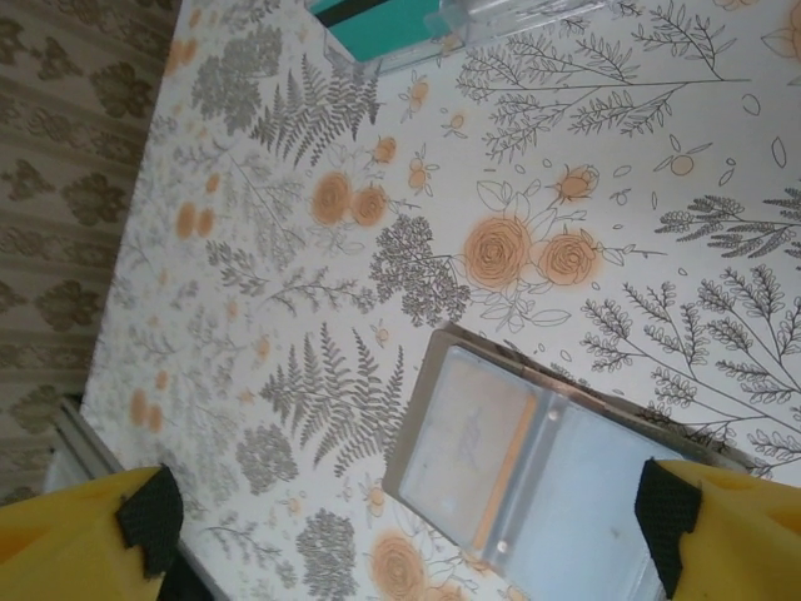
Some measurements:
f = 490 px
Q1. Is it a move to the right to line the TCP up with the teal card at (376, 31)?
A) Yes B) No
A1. B)

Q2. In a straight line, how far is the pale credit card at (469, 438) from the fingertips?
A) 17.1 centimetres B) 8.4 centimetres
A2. A)

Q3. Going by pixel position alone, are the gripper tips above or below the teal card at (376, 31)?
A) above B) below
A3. B)

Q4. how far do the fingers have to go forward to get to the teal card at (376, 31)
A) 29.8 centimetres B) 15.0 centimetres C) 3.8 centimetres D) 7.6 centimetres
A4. A)

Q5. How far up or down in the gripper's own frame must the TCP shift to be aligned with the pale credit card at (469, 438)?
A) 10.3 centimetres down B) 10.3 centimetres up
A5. A)

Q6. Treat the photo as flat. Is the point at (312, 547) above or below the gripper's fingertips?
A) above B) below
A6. B)

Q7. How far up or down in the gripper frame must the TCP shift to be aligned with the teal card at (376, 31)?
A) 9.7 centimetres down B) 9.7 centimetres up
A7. B)

